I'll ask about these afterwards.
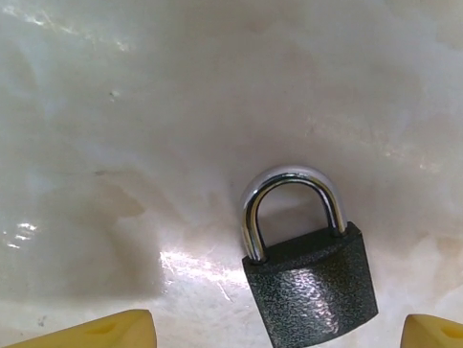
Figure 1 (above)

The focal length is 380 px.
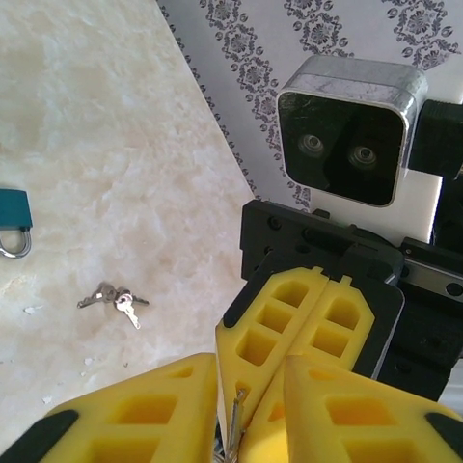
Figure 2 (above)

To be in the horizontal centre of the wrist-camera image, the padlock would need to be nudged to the right.
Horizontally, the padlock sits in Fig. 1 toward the right.
